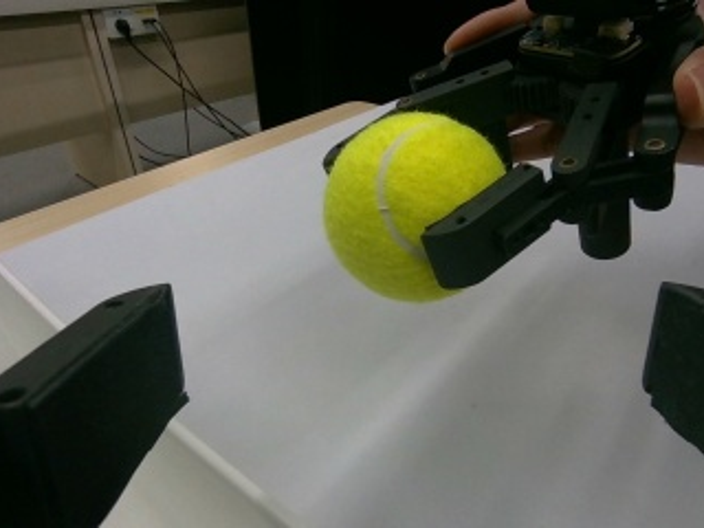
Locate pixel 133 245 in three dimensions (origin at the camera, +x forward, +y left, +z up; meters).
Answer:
(0.392, 0.175, 0.015)

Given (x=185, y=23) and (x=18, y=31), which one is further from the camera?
(x=185, y=23)

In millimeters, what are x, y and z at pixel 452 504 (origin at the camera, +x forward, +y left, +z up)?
(213, -45, -109)

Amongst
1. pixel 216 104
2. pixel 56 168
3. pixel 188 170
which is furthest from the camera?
pixel 216 104

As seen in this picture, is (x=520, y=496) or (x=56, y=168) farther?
(x=56, y=168)

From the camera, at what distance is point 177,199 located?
0.460m

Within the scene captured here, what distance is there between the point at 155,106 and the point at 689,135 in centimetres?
148.9

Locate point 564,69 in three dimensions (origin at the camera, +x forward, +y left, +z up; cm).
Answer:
(17.4, -7.9, 7.3)

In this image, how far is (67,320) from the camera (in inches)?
12.45

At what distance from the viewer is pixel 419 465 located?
0.754ft

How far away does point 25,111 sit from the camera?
118.5 centimetres

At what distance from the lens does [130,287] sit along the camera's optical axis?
13.64 inches

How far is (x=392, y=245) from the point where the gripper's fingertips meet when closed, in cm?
4.0

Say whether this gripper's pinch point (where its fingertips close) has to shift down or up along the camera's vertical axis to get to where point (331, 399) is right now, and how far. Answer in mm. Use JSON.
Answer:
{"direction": "down", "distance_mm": 67}

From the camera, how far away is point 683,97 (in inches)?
5.18

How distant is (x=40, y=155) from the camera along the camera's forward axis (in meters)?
1.262

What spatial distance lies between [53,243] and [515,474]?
379mm

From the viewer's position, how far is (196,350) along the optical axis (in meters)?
0.294

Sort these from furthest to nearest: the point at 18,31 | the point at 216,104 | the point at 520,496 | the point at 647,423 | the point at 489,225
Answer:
the point at 216,104, the point at 18,31, the point at 647,423, the point at 520,496, the point at 489,225

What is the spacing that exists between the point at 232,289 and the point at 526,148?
219 mm

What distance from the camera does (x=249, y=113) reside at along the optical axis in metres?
1.686

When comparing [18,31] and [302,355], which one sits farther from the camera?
[18,31]

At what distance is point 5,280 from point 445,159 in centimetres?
19.3

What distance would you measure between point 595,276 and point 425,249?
276 mm

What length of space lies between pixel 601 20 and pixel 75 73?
4.558ft

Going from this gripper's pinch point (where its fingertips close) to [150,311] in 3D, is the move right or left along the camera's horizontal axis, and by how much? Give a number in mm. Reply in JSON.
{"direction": "left", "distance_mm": 45}

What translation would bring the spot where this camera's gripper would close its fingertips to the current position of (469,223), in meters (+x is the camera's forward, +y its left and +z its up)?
(0.019, -0.018, 0.019)
